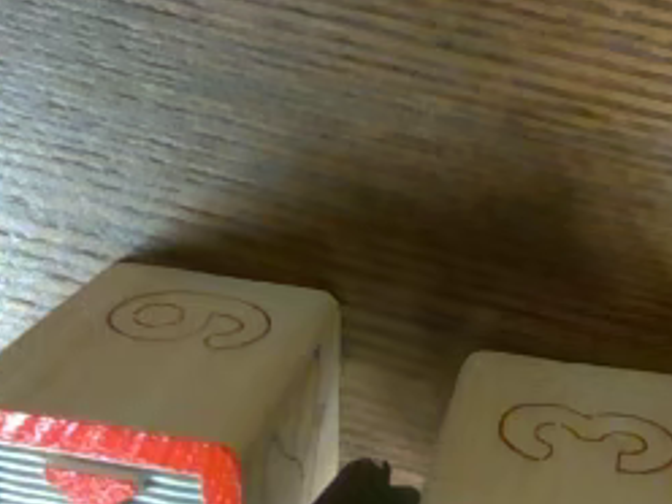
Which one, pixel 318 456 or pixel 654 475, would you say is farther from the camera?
pixel 318 456

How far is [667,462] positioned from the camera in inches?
3.26

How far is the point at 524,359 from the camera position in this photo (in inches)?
3.94

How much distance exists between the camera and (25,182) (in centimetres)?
11.6

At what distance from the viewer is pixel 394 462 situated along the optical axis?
0.386 ft

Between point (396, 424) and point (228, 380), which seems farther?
point (396, 424)

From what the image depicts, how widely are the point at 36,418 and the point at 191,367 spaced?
0.01 meters

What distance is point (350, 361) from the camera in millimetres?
113

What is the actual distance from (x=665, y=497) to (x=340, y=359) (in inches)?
1.83

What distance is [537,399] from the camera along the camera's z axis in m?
0.09

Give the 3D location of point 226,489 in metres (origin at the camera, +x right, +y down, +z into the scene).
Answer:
(-0.010, 0.022, 0.087)

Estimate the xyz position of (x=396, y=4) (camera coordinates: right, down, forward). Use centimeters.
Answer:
(0.7, -2.6, 9.3)

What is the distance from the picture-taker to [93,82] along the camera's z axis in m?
0.11

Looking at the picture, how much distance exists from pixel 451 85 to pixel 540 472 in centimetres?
4.1

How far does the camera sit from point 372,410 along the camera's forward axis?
0.12m

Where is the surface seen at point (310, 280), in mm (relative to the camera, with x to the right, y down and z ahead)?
(-3, 3, 110)

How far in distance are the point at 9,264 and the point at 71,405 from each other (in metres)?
0.04

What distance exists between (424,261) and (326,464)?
1.12 inches

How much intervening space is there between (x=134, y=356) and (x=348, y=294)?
0.083 feet

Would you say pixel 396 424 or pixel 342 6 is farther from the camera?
pixel 396 424

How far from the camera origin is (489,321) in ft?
0.34
